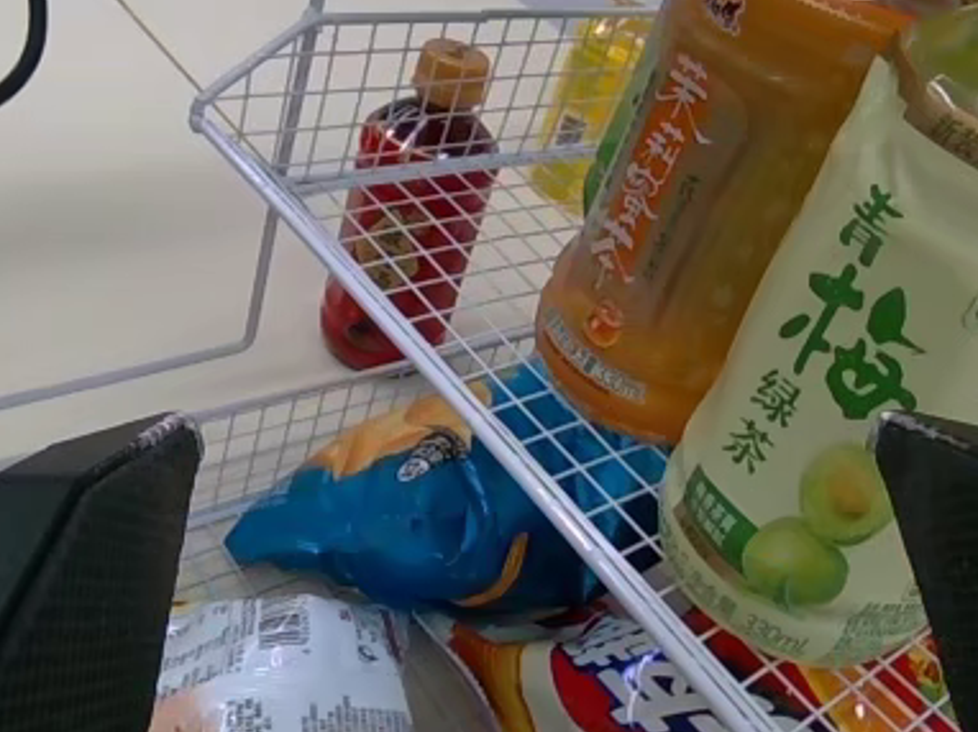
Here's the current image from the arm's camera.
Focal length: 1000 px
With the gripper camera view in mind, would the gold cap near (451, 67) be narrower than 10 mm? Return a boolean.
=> False
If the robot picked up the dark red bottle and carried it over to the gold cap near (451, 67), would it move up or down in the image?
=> Up
